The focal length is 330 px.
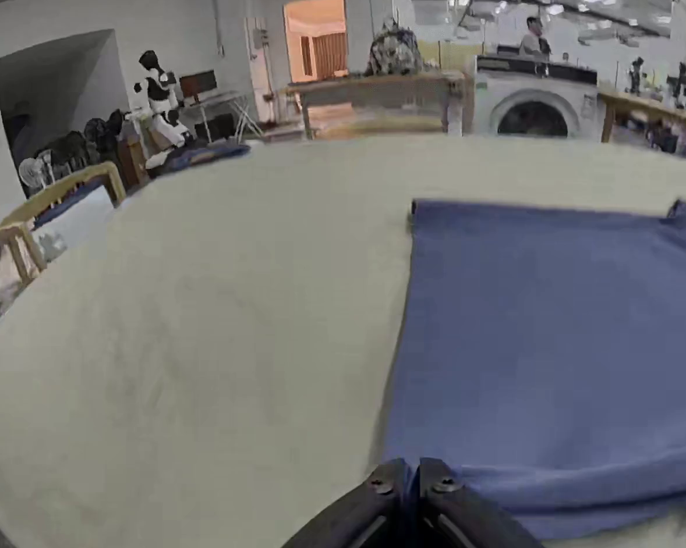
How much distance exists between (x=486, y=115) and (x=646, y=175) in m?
0.866

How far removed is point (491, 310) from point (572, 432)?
14.9cm

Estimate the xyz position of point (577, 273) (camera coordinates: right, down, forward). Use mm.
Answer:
(261, -8, 310)

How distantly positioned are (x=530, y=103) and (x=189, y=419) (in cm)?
162.9

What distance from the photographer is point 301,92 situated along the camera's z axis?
58.47 inches

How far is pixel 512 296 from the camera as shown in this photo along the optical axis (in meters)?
0.297

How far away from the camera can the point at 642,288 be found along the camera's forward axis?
0.241 metres

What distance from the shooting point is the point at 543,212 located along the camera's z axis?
0.423 metres

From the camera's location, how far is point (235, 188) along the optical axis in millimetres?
685

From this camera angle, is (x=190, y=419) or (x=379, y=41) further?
(x=379, y=41)

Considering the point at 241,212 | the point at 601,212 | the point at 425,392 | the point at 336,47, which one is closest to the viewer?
the point at 425,392

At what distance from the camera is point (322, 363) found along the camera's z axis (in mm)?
272

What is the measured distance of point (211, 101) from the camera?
462.3cm

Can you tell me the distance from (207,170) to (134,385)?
0.739 meters

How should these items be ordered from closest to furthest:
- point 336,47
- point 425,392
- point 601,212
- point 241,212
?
point 425,392 → point 601,212 → point 241,212 → point 336,47

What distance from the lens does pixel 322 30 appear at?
17.199 ft

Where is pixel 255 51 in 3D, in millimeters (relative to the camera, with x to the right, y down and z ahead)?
(-1697, -3955, 5047)

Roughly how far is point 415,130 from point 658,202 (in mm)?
1330

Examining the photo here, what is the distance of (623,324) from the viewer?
209 millimetres

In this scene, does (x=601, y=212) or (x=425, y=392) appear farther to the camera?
(x=601, y=212)

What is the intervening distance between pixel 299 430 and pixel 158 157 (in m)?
3.905

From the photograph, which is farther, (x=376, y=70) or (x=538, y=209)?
(x=376, y=70)

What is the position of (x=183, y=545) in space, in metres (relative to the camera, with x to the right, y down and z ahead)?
(-0.118, 0.172, 0.156)
